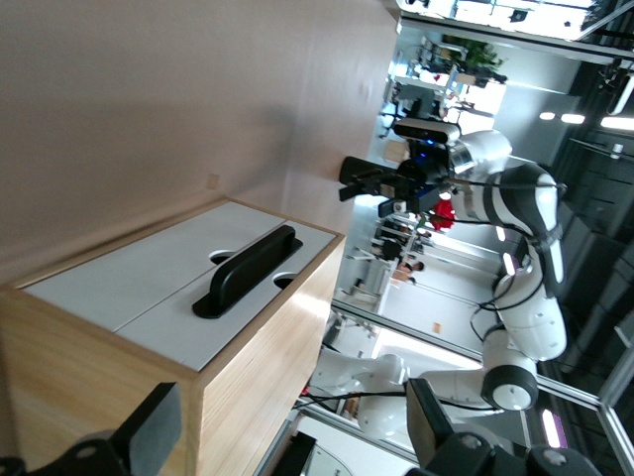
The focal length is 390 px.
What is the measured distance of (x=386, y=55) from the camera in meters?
1.342

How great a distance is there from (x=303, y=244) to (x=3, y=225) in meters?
0.309

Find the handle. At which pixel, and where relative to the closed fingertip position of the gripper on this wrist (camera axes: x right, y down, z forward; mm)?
(243, 270), offset (-64, -35, 209)

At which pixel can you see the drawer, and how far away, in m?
(189,342), 0.307 m

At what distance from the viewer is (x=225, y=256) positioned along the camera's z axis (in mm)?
461

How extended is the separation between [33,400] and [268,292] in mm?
238

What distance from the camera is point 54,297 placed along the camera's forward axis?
1.081ft

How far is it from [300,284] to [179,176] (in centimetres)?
22.1

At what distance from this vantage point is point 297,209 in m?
0.968

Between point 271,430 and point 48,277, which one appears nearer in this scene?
point 48,277

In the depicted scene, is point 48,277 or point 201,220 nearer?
point 48,277

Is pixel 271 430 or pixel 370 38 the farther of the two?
pixel 370 38

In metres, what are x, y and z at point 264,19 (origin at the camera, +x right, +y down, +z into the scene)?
(-0.083, -0.328, 0.561)

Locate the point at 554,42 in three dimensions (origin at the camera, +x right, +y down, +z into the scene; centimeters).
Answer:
(71.5, -61.1, 116.1)

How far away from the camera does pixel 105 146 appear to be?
376mm

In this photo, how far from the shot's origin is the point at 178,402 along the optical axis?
0.151 m

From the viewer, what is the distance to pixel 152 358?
28.5 centimetres

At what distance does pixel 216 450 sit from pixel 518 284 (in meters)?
0.672

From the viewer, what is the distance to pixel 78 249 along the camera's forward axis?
38.4 cm
